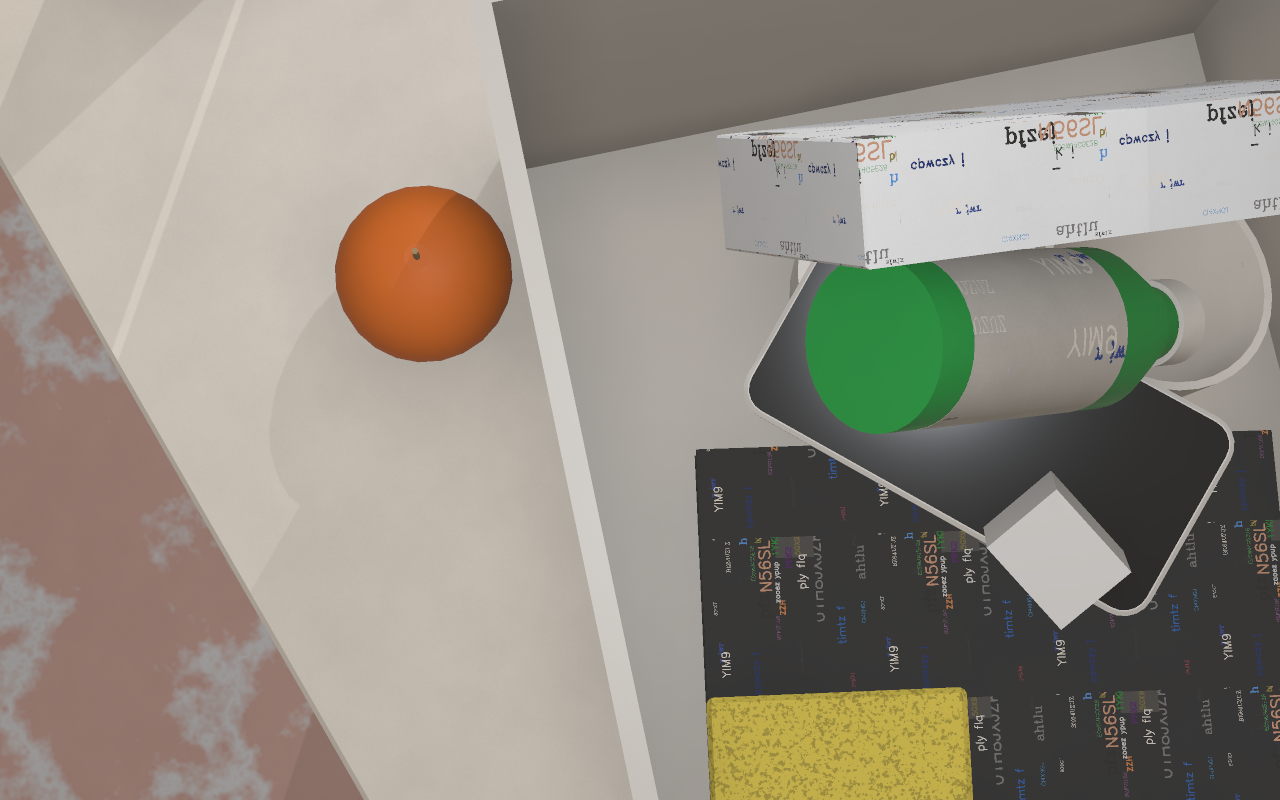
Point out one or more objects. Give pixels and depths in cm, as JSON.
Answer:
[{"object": "block", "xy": [1056, 550], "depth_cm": 78.0}]

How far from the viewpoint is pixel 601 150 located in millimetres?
973

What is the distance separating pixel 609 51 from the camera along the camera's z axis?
0.841 meters

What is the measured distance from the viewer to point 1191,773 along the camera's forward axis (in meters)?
0.904

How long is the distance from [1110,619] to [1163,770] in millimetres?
60

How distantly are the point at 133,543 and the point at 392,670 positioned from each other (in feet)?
3.185

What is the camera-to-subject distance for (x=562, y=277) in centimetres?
97.0

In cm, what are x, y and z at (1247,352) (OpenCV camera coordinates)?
(21.4, -1.7, 83.5)

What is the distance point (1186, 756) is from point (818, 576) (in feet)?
0.510

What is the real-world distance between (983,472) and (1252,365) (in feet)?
0.673

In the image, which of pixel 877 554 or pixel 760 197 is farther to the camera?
pixel 877 554

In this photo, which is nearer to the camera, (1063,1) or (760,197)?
(760,197)

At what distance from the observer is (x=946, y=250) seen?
0.685 meters

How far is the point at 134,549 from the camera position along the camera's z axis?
6.138 feet

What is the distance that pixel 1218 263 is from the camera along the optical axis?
0.868m

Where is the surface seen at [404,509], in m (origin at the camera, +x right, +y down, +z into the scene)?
(-0.095, 0.044, 0.958)

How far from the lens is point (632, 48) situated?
0.843 metres

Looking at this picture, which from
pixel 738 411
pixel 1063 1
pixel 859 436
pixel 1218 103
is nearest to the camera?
pixel 1218 103
